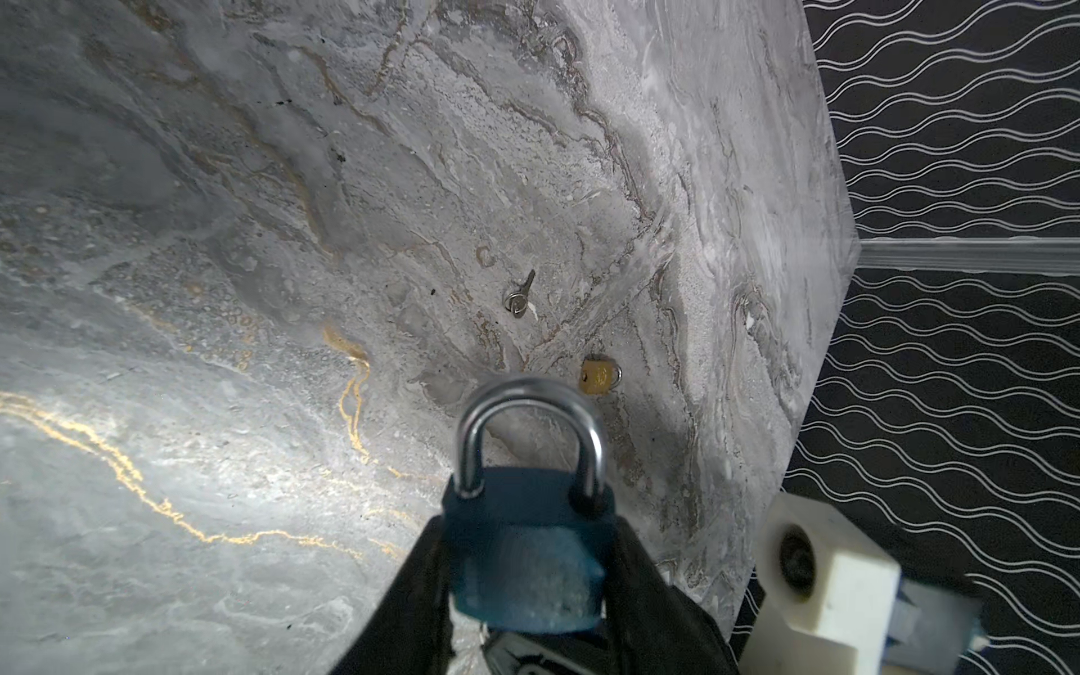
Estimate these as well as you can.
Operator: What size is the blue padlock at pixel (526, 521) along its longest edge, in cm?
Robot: 5.2
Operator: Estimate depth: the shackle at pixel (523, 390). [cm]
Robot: 7.5
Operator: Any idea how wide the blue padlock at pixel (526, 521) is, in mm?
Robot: 37
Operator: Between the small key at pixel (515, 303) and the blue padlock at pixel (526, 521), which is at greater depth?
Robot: small key
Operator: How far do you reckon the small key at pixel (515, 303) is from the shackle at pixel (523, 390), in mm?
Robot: 172
